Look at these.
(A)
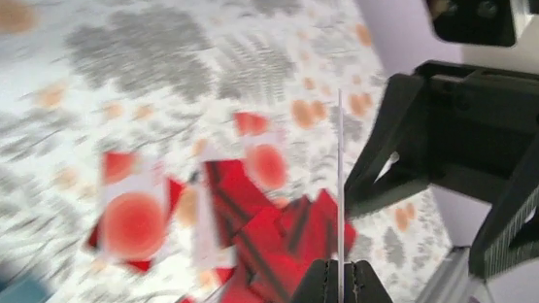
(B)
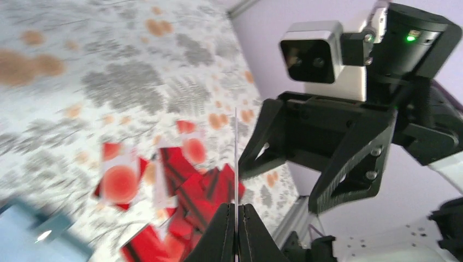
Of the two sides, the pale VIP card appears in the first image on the left.
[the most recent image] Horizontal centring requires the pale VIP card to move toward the right.
